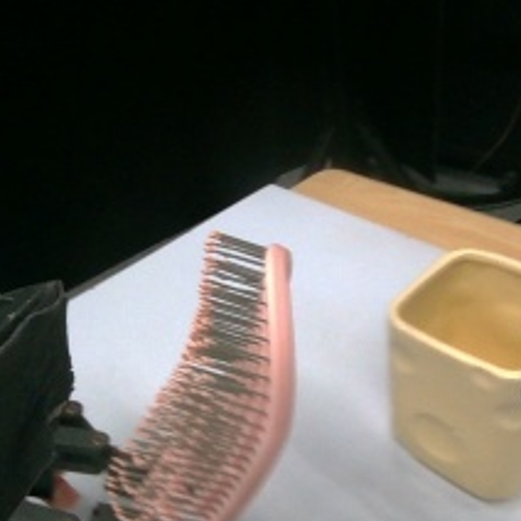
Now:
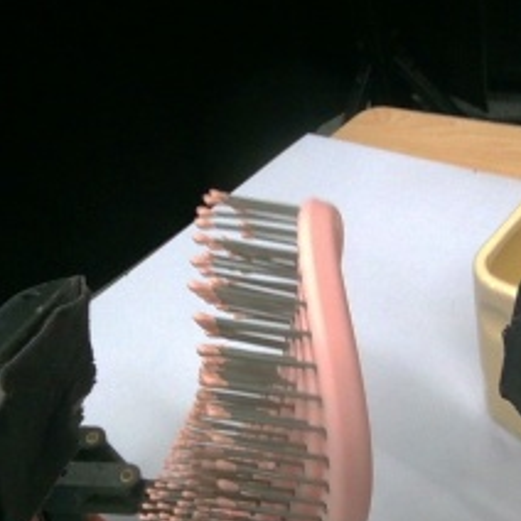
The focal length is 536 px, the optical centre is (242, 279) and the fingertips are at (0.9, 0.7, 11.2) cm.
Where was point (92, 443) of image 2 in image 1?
[70, 413]
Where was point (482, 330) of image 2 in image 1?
[393, 364]
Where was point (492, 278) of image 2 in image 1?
[403, 323]
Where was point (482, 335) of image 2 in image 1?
[393, 368]
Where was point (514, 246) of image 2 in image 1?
[422, 300]
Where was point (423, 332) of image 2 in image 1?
[348, 364]
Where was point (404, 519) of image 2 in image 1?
[312, 511]
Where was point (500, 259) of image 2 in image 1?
[409, 308]
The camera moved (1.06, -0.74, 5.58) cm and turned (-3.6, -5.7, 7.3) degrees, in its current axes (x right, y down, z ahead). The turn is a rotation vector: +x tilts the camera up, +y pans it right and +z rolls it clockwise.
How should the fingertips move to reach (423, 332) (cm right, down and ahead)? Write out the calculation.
Same point in image 1: (348, 364)
Lens distortion: small
Without the rotation = (348, 364) rotated by (3.6, 5.7, -7.3) degrees = (412, 314)
Parallax in y = 314 - 332 = -18 px
Pixels from centre = 314 - 279 = 35 px
Depth = (focal length · move down - pixels from centre · move ahead) / parallax = (536 · (-0.74) - 35 · 5.58) / (-18) = (-396.64 - 195.3) / (-18) = -591.94 / (-18) = 32.9 cm
Right of the camera = (x - centre x) · depth / focal length = (423 - 242) · 32.9 / 536 = 11.1 cm
Down from the camera = (y - centre y) · depth / focal length = (332 - 279) · 32.9 / 536 = 3.3 cm
Offset = (right, down, depth) - fingertips = (11.1, 3.3, 32.9) - (0.9, 0.7, 11.2) = (10.2, 2.6, 21.7) cm
Between the fingers? no
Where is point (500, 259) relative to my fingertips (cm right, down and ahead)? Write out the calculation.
Same point in image 1: (409, 308)
Lens distortion: small
Without the rotation = (409, 308) rotated by (3.6, 5.7, -7.3) degrees = (470, 249)
Parallax in x = 470 - 500 = -30 px
Pixels from centre = 470 - 242 = 228 px
Depth = (focal length · move right - pixels from centre · move ahead) / parallax = (536 · 1.06 - 228 · 5.58) / (-30) = (568.16 - 1272.24) / (-30) = -704.08 / (-30) = 23.5 cm
Right of the camera = (x - centre x) · depth / focal length = (500 - 242) · 23.5 / 536 = 11.3 cm
Down from the camera = (y - centre y) · depth / focal length = (259 - 279) · 23.5 / 536 = -0.9 cm
Offset = (right, down, depth) - fingertips = (11.3, -0.9, 23.5) - (0.9, 0.7, 11.2) = (10.4, -1.6, 12.3) cm
Between the fingers? no
